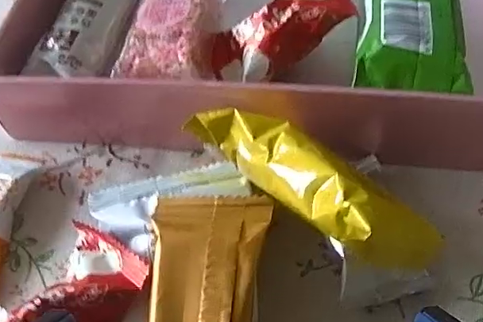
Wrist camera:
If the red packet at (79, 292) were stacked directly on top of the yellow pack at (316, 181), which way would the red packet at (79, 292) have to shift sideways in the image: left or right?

right

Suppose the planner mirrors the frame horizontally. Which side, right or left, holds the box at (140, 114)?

right

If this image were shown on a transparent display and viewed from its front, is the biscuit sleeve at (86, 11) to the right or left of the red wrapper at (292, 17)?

left

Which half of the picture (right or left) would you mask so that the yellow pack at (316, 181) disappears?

right

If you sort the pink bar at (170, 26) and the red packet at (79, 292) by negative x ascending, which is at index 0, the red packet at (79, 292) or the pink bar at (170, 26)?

the pink bar

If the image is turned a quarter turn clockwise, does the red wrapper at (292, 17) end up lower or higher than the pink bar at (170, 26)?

lower

